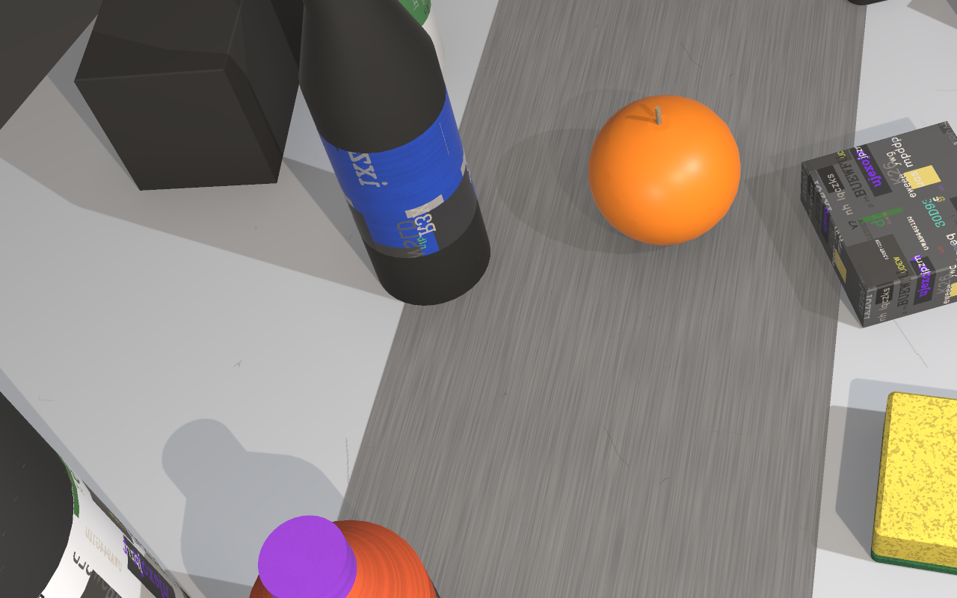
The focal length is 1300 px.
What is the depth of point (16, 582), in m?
0.403
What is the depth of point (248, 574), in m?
0.579
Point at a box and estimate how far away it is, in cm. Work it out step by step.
Pixel: (889, 220)
Edges: (871, 143), (919, 312)
Size in the image = sqrt((919 - 871)^2 + (312 - 143)^2) = 176 px
Actual size ≈ 8.5 cm
Depth = focal length * actual size / size in the image = 1300 * 8.5 / 176 = 62.8 cm
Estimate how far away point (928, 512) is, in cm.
50.9
